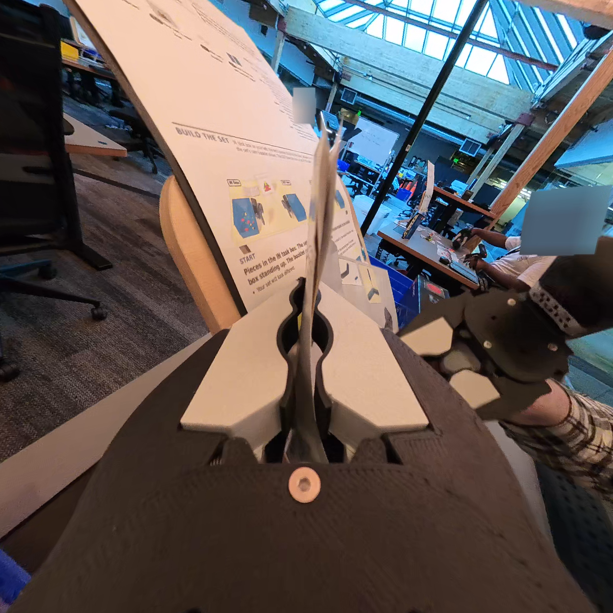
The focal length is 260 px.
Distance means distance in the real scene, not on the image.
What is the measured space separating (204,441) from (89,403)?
1.236 m

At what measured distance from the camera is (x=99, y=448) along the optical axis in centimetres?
28.8

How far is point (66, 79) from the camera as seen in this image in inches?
160.71

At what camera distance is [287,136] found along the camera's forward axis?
25.7 cm

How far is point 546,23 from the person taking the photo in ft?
13.739

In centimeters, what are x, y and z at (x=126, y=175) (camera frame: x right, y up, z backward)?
(-184.2, 133.6, -262.9)

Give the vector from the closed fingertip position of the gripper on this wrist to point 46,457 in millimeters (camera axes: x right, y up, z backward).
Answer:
(-269, -172, -114)

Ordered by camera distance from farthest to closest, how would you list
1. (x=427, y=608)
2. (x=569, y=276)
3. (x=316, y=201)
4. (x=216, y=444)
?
(x=569, y=276), (x=316, y=201), (x=216, y=444), (x=427, y=608)

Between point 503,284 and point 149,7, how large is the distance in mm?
2258

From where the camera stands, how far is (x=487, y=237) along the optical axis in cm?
209.7

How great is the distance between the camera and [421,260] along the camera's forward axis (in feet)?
5.806

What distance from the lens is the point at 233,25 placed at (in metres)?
0.278

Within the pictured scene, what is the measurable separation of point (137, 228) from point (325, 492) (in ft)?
7.859

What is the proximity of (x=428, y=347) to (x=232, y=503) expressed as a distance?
0.193m

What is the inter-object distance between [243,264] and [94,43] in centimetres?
12.1

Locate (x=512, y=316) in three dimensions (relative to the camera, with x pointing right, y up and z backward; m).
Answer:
(0.160, -0.008, -0.200)

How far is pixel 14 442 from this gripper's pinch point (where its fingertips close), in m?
1.207

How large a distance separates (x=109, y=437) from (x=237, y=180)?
0.325 meters

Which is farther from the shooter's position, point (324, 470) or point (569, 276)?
point (569, 276)

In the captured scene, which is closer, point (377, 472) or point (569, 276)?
point (377, 472)

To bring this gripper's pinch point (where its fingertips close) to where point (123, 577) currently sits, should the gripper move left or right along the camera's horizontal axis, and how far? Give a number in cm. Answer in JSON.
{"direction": "left", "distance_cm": 2.8}

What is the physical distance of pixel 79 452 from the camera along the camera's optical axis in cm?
27.9

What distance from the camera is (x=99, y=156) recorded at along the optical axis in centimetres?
273.9

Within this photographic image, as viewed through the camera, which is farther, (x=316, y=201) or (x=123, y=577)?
(x=316, y=201)

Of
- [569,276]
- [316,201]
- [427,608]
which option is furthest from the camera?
[569,276]

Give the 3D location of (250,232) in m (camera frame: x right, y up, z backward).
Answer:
(-0.037, 0.049, -0.169)

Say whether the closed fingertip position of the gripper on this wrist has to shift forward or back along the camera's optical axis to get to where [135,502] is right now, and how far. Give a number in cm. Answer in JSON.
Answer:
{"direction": "back", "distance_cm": 10.2}
